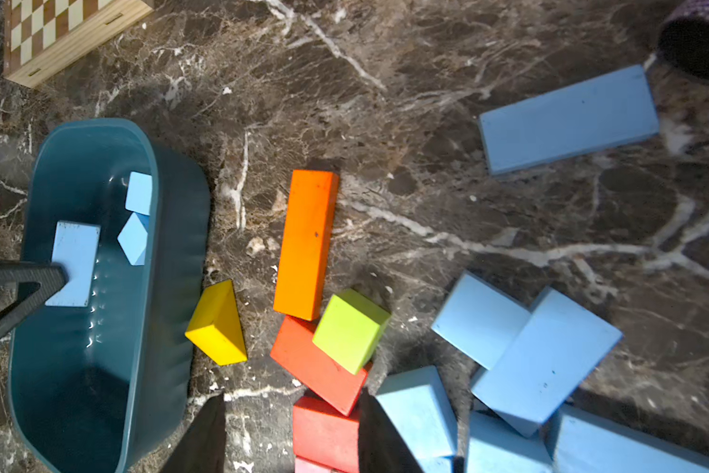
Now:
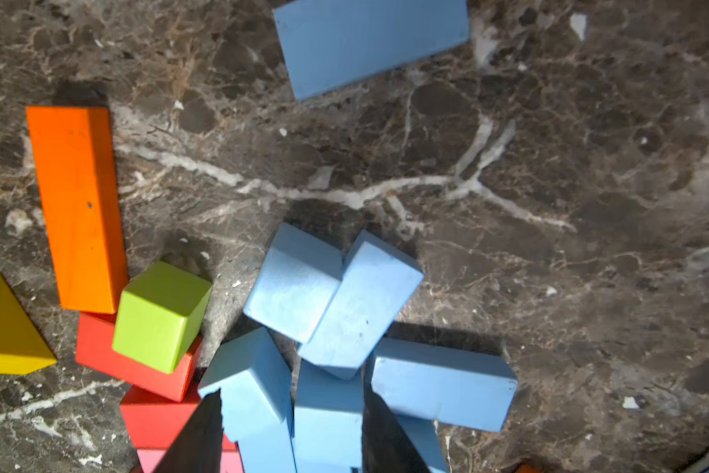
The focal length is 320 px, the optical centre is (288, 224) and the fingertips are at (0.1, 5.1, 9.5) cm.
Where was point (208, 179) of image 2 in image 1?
[403, 229]
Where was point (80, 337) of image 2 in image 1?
[279, 337]
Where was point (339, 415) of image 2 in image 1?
[524, 461]
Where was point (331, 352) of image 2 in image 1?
[509, 399]
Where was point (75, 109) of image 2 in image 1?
[325, 172]
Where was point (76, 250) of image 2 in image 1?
[297, 266]
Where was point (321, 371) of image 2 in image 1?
[496, 419]
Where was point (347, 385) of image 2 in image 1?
[527, 442]
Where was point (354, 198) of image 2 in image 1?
[537, 257]
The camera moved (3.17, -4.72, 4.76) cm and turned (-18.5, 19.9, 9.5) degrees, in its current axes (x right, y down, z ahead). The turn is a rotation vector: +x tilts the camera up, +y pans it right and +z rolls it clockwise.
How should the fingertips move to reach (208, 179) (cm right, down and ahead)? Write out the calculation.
Match in image 1: (403, 229)
Lens distortion: small
Without the rotation = (403, 229) rotated by (18.5, -19.9, -9.5) degrees = (280, 115)
Parallax in x = 280 − 208 = 72 px
Pixels from centre = 280 − 288 = -8 px
Depth = (focal length × move right − pixels from centre × move ahead) / parallax = (320 × 3.17 − (-8) × 4.76) / 72 = (1014.4 − (-38.08)) / 72 = 1052.48 / 72 = 14.6 cm
Right of the camera ≈ -3.7 cm
Down from the camera ≈ -1.9 cm
From the fingertips = (right, down, depth) − fingertips = (-3.7, -1.9, 14.6) − (0.1, 5.1, 9.5) = (-3.8, -7.0, 5.1) cm
Between the fingers? no
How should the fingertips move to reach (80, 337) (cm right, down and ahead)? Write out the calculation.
Match in image 1: (279, 337)
Lens distortion: small
Without the rotation = (279, 337) rotated by (18.5, -19.9, -9.5) degrees = (177, 242)
Parallax in x = 177 − 80 = 97 px
Pixels from centre = 177 − 288 = -111 px
Depth = (focal length × move right − pixels from centre × move ahead) / parallax = (320 × 3.17 − (-111) × 4.76) / 97 = (1014.4 − (-528.36)) / 97 = 1542.76 / 97 = 15.9 cm
Right of the camera ≈ -10.4 cm
Down from the camera ≈ 5.3 cm
From the fingertips = (right, down, depth) − fingertips = (-10.4, 5.3, 15.9) − (0.1, 5.1, 9.5) = (-10.5, 0.2, 6.4) cm
Between the fingers? no
